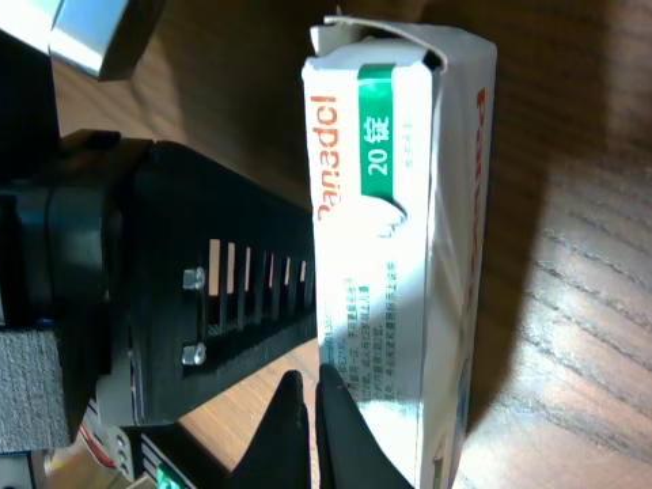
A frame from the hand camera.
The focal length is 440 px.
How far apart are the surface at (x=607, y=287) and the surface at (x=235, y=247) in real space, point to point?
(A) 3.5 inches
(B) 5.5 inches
(A) 3.5 inches
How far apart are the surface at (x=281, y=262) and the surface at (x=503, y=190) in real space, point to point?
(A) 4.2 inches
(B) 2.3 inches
(B) 2.3 inches
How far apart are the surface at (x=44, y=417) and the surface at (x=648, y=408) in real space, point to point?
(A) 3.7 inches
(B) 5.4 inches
(B) 5.4 inches
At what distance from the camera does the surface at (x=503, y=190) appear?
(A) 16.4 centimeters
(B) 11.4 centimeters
(B) 11.4 centimeters
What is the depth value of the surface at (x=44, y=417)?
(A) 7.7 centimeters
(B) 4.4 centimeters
(A) 7.7 centimeters
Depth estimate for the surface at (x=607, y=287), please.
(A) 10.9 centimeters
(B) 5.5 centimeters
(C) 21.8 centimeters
(A) 10.9 centimeters
